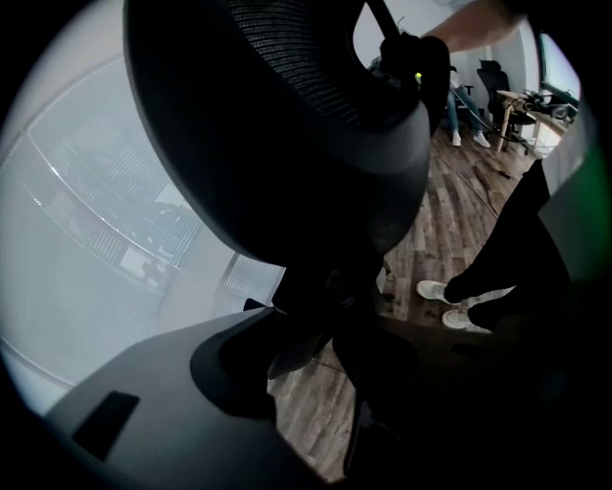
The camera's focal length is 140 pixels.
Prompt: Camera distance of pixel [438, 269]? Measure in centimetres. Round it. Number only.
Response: 80

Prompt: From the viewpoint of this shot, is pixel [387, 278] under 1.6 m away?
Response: yes

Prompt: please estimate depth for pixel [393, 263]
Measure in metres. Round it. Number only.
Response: 1.00

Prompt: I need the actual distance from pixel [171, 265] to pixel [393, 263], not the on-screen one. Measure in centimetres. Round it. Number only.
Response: 150

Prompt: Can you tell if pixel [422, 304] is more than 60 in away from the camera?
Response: no

